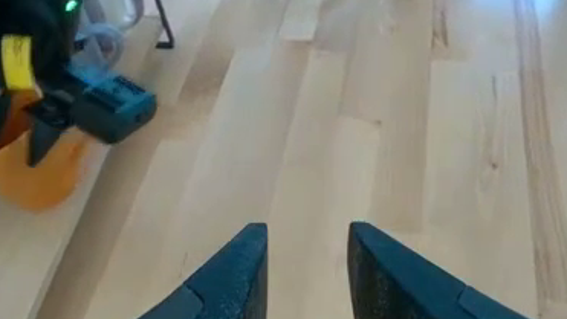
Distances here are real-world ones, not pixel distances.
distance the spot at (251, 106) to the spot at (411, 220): 22.1 cm
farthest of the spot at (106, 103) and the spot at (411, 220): the spot at (411, 220)
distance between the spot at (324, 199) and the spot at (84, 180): 23.4 cm
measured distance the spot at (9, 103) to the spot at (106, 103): 8.8 cm
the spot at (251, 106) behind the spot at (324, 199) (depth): 8.0 cm
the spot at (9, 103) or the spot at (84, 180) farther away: the spot at (84, 180)
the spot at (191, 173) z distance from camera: 52.0 cm
